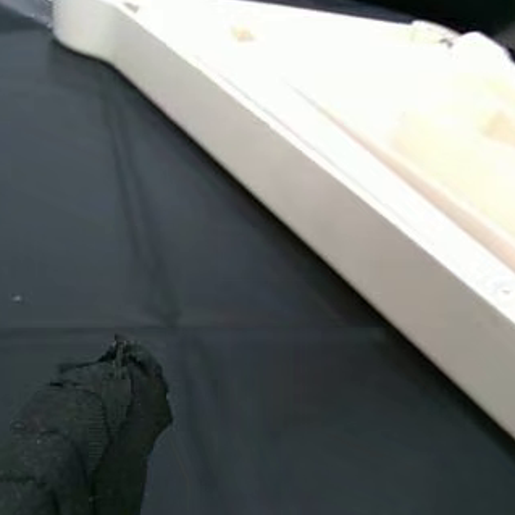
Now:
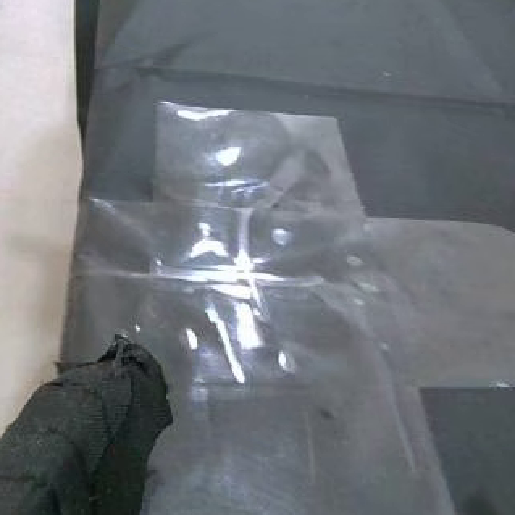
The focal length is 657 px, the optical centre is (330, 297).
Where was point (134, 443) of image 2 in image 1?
on the gripper
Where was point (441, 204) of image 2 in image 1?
out of view
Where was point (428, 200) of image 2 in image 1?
out of view
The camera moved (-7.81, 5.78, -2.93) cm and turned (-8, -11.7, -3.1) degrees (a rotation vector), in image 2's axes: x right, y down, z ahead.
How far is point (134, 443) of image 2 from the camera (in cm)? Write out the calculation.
In image 1: it moves with the camera, so can't triangulate
Depth ≈ 8.8 cm
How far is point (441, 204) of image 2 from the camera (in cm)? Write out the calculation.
In image 1: out of view, so can't triangulate
Depth ≈ 20.2 cm
